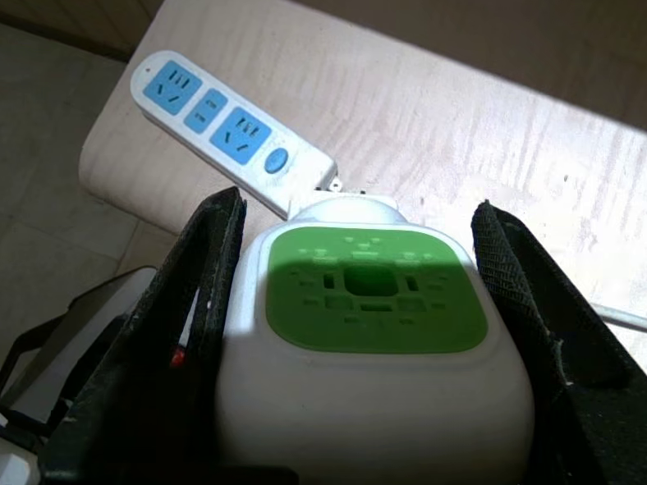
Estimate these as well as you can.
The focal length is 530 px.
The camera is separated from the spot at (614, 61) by 15.4 inches.
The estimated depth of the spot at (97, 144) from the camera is 15.9 inches.
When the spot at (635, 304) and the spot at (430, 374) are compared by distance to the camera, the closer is the spot at (430, 374).
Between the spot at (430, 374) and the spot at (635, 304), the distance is 13.4 inches.
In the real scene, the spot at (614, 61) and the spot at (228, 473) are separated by 16.9 inches, point to point.
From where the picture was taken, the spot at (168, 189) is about 15.5 inches away.
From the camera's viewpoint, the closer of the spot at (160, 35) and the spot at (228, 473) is the spot at (228, 473).
